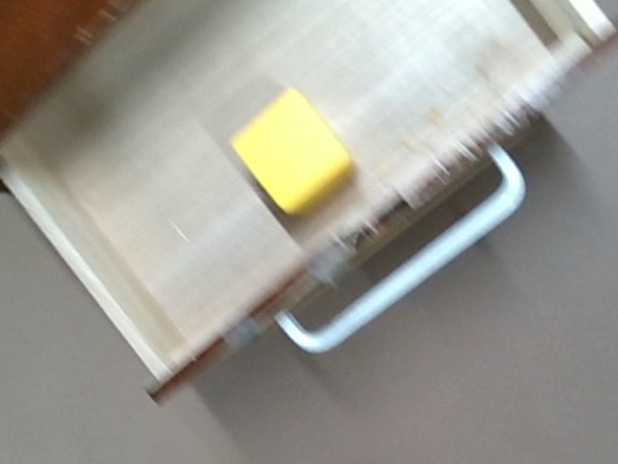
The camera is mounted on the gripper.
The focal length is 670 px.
[request] Is the block @ <291, 149> too wide for the fingers, given they open to 0.11 metres?
[reply] nope
[request] Judging by the photo, is the block @ <291, 149> more to the left or more to the right than the handle @ <487, 217>?
[reply] left
